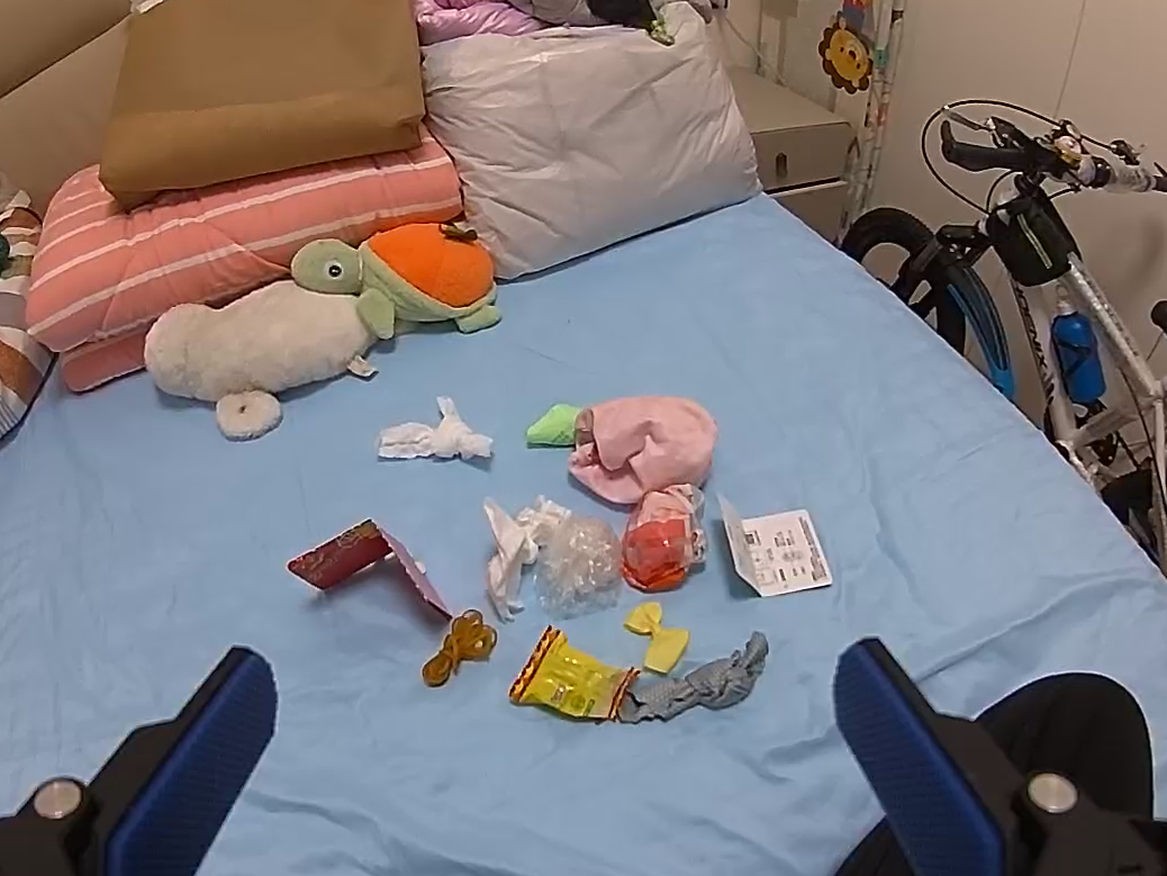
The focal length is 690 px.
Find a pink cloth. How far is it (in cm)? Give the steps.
Location: (645, 444)
Opposite edges: (573, 450), (714, 450)
Apparent size = 714 - 573 = 141 px
Physical size ~ 13.4 cm
Distance = focal length * physical size / apparent size = 690 * 13.4 / 141 = 65.6 cm
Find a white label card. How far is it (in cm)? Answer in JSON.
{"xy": [778, 553], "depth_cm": 60.8}
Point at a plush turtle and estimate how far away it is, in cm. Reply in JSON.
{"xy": [392, 281], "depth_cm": 77.0}
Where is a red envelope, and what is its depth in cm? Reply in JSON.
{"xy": [370, 568], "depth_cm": 60.7}
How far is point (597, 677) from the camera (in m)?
0.51
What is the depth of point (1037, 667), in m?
0.50
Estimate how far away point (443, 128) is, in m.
0.81
